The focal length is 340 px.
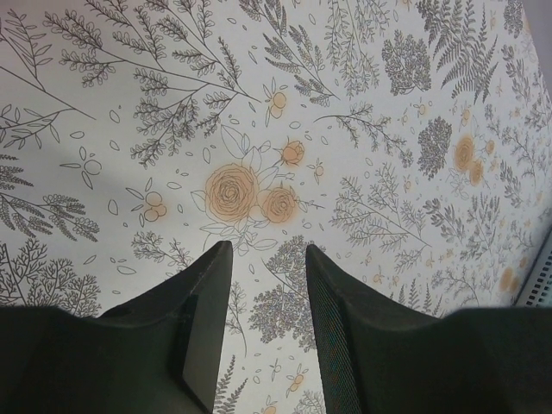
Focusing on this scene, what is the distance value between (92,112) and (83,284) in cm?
9.4

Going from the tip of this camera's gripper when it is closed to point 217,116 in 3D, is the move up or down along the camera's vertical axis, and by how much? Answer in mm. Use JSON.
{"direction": "up", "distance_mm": 76}

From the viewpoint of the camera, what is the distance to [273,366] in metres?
0.281

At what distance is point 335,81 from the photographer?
25.5 centimetres

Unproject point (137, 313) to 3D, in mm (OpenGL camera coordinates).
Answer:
(-28, -22, -72)

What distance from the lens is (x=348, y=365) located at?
6.9 cm

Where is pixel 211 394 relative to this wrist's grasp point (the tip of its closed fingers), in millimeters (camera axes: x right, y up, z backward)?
(-17, -41, 43)

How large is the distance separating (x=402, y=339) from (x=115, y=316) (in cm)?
5.8

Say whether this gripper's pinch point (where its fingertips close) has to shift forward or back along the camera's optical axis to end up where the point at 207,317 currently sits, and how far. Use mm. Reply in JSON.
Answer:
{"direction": "back", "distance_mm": 54}

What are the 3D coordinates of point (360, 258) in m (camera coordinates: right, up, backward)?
(0.084, -0.045, -0.313)

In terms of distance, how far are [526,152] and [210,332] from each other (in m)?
0.532

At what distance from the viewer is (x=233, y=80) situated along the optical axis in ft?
0.692

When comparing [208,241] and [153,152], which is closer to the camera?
[153,152]

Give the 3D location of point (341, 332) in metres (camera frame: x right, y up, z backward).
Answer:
(0.016, -0.027, -0.074)

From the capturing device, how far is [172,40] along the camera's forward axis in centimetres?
18.7

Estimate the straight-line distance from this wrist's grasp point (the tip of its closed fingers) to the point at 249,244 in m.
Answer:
0.095

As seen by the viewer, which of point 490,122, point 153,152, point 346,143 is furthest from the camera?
point 490,122

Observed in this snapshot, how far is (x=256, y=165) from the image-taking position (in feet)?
0.763

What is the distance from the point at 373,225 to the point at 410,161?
73 millimetres

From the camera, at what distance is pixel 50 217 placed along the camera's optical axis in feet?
0.566

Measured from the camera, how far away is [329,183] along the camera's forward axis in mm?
273

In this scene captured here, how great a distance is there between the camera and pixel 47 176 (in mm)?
168

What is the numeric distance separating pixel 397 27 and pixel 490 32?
0.153 meters

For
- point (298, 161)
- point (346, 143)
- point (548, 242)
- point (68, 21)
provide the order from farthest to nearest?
point (548, 242), point (346, 143), point (298, 161), point (68, 21)

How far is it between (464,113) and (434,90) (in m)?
0.064

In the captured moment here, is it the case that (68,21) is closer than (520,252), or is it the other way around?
(68,21)

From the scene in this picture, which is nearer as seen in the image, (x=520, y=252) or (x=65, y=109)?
(x=65, y=109)
